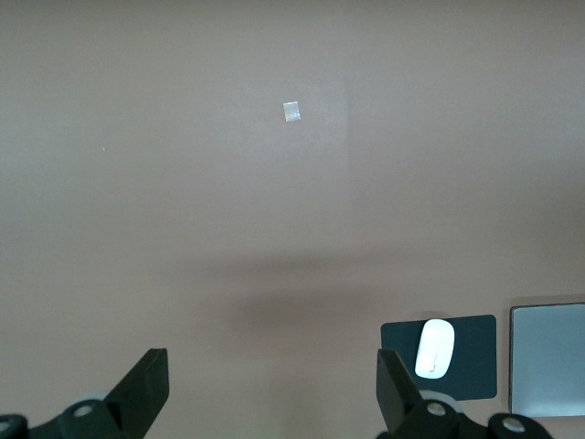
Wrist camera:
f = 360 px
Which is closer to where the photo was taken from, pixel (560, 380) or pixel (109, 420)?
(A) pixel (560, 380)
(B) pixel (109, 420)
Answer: B
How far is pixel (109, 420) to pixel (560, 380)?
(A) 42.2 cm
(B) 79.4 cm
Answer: B
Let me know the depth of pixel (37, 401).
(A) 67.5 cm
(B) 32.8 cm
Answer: A
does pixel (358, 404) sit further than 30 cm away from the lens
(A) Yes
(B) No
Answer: A
